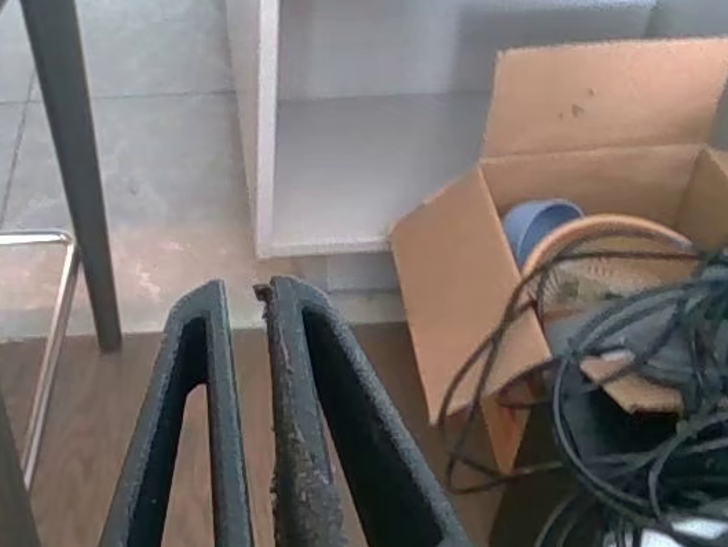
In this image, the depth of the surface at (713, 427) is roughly 23 inches.
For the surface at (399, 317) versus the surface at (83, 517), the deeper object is the surface at (399, 317).
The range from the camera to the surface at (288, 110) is 48 inches.
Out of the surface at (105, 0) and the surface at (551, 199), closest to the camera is the surface at (551, 199).
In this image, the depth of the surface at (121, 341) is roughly 40 inches.
